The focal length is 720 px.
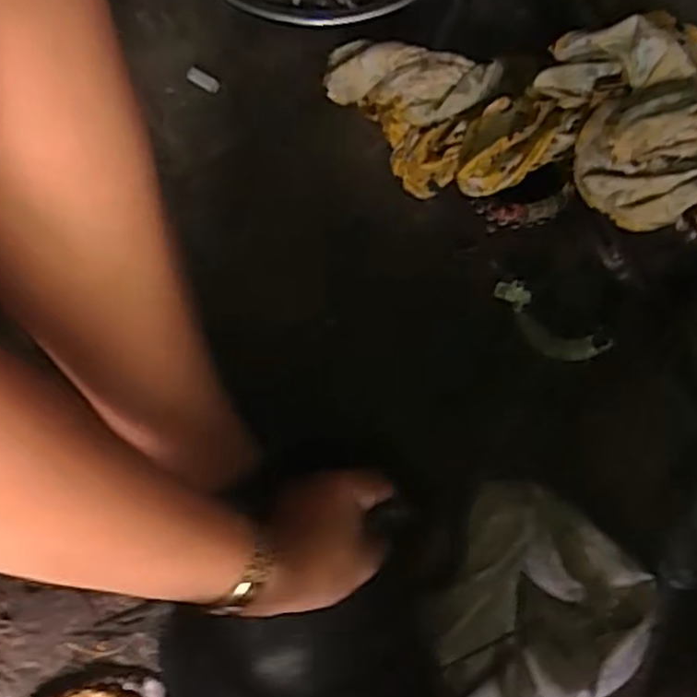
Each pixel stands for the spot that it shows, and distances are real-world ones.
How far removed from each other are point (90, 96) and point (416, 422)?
1.405 ft

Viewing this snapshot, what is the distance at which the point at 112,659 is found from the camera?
0.600 m

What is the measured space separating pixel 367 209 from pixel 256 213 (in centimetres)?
11.0

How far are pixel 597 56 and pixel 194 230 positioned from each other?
0.402m

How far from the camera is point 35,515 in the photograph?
0.298 metres

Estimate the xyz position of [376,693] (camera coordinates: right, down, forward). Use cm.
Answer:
(1.7, 20.6, 42.2)

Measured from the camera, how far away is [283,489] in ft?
1.534

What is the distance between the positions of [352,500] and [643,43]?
0.393 meters

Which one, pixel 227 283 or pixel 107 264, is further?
pixel 227 283

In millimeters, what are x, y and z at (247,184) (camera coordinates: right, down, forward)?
(-99, -161, 738)

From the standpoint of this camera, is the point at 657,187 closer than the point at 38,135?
No

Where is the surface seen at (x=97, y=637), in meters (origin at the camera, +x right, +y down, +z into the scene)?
(-0.206, 0.238, 0.602)

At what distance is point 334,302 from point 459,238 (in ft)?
0.446

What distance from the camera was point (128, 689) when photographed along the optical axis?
592 millimetres

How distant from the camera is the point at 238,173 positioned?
739 millimetres

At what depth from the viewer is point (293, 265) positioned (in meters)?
0.728

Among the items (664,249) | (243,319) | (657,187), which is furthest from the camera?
(243,319)

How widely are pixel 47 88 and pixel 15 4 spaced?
33mm

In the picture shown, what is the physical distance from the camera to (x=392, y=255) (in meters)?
0.709

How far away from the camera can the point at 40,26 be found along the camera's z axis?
1.020 ft

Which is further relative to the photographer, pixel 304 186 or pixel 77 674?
pixel 304 186

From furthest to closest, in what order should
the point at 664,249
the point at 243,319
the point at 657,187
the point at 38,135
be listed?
1. the point at 243,319
2. the point at 664,249
3. the point at 657,187
4. the point at 38,135

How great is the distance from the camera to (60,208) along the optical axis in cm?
34.1
